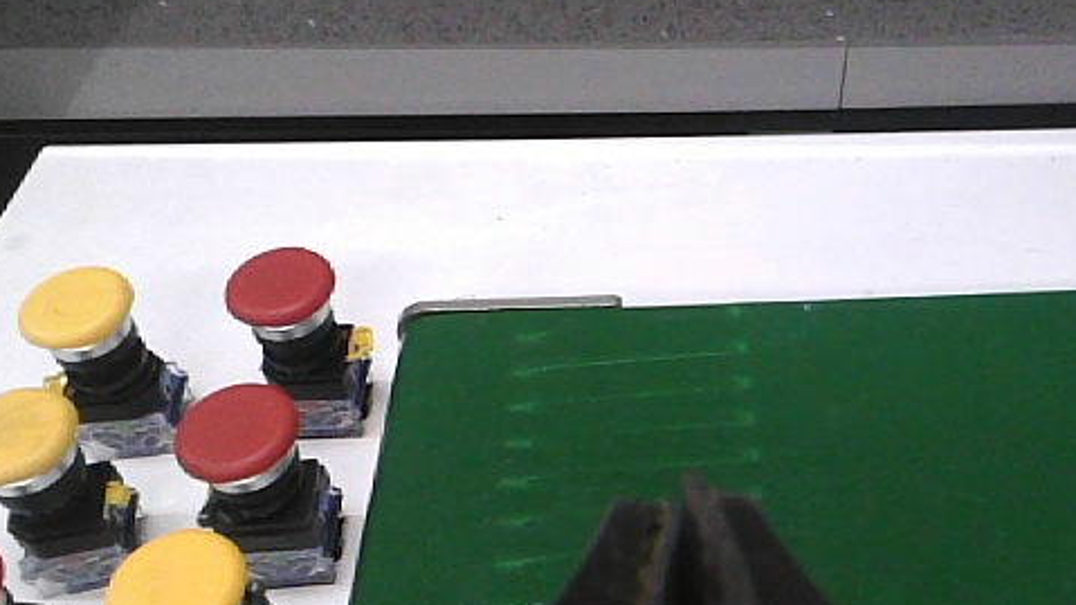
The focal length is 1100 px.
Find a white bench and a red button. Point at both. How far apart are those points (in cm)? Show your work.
White bench: at (695, 210), depth ≈ 53.1 cm
Red button: at (236, 437), depth ≈ 34.7 cm
Offset across the image ≈ 17.2 cm
Depth offset = 53.1 - 34.7 = 18.4 cm
Distance = √(offset across the image² + depth offset²) = √(17.2² + 18.4²) = 25.2 cm
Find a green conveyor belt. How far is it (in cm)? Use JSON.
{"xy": [897, 480], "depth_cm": 33.8}
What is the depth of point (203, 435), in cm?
34.8
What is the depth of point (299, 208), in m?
0.536
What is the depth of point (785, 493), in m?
0.336
